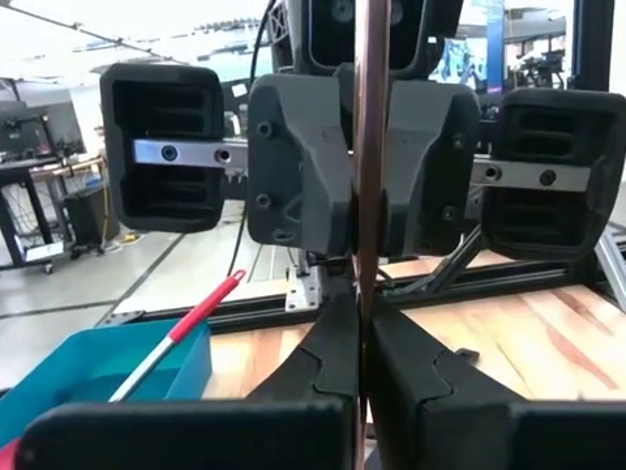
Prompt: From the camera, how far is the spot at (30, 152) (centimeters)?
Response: 378.9 cm

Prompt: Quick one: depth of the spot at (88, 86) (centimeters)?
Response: 439.2 cm

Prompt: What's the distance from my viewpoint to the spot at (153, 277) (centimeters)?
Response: 329.9 cm

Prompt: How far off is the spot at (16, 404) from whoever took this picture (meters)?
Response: 0.451 m

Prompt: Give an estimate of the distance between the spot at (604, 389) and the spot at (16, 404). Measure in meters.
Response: 0.609 m

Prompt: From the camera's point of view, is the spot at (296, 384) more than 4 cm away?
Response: yep

